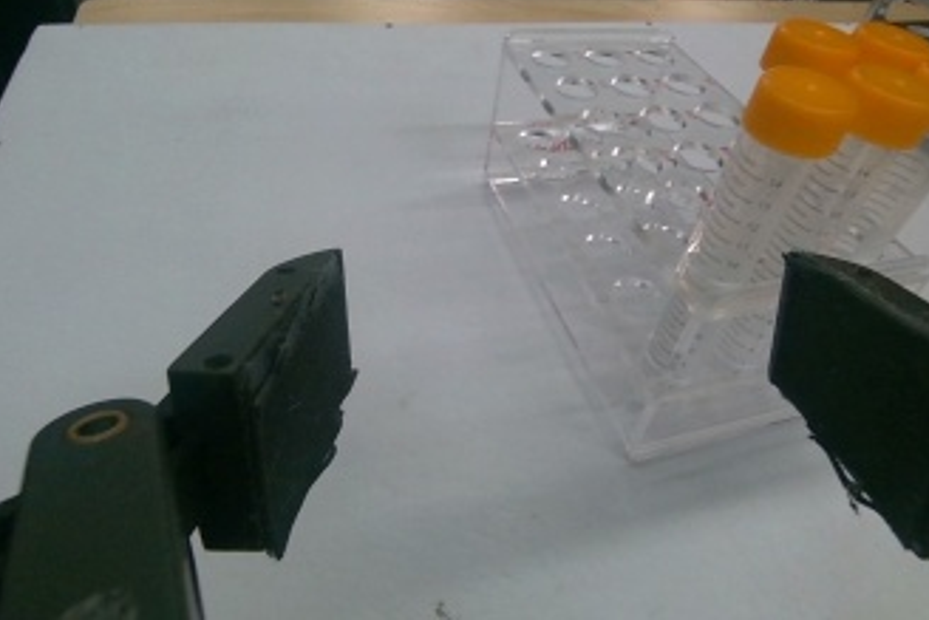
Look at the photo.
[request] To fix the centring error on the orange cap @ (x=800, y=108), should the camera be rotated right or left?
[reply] right
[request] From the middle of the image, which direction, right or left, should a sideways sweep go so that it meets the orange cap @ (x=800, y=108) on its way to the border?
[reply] right
